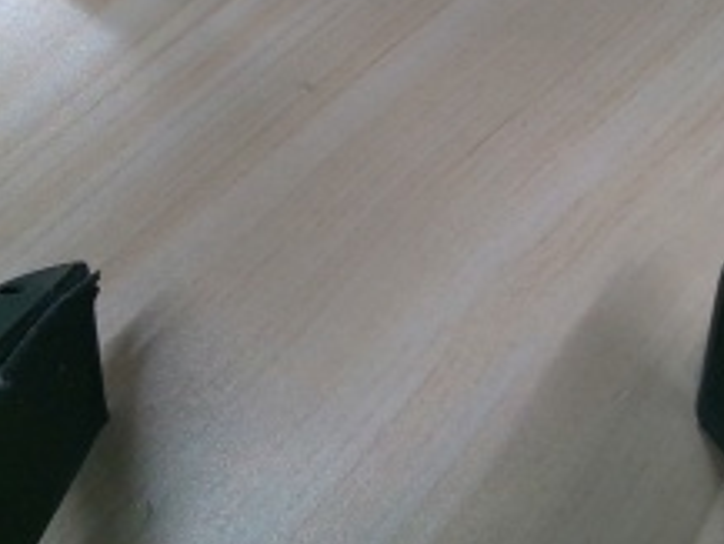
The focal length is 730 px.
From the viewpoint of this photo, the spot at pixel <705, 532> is 9.9 cm away.
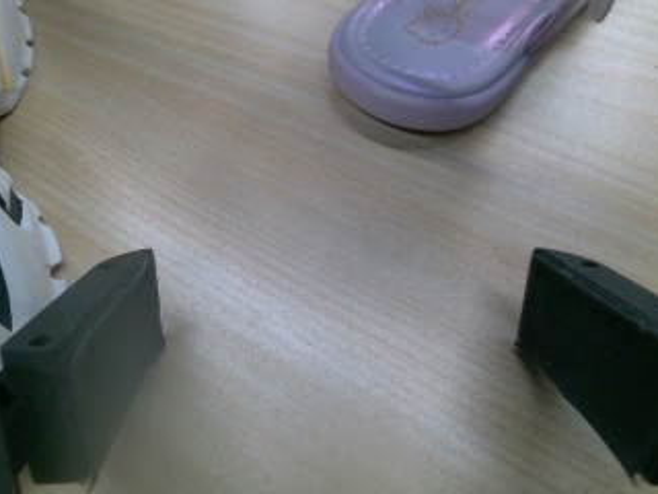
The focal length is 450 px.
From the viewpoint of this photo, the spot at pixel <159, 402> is 9.5 cm away.
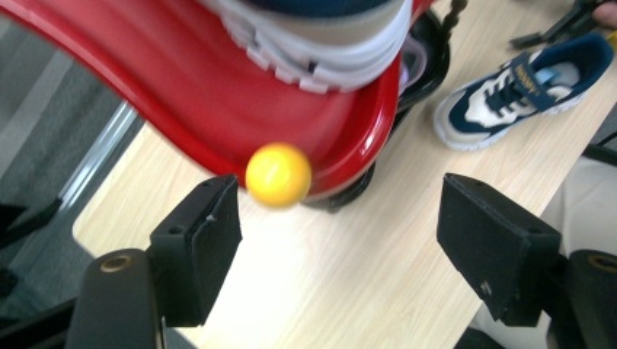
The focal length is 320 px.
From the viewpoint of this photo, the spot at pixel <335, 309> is 47.0 cm away.
